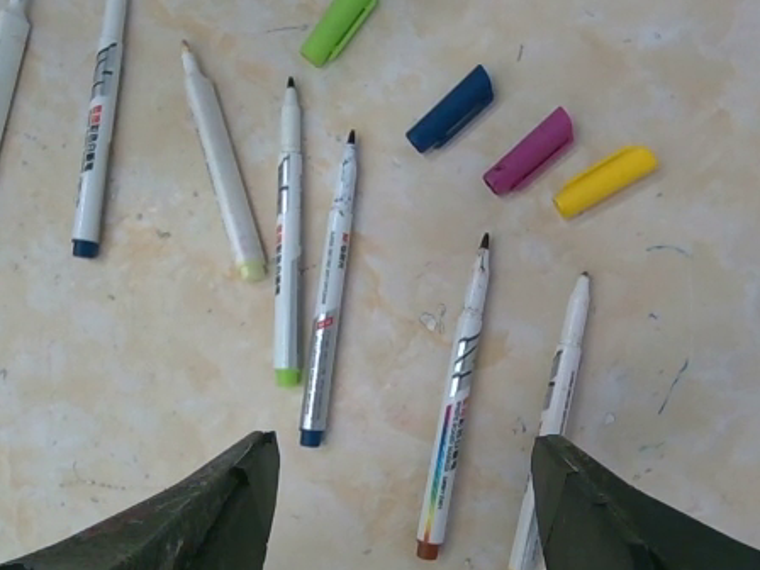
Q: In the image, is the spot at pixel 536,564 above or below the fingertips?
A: Below.
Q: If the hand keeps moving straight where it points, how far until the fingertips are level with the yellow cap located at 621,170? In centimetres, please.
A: 14.4 cm.
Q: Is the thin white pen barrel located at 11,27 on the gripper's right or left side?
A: Left.
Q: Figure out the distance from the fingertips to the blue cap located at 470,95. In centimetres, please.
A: 17.8 cm.
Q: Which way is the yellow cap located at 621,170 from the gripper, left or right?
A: Right.
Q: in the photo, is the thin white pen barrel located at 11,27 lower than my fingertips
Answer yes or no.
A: No.
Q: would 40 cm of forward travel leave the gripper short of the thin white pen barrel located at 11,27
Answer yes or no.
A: No.
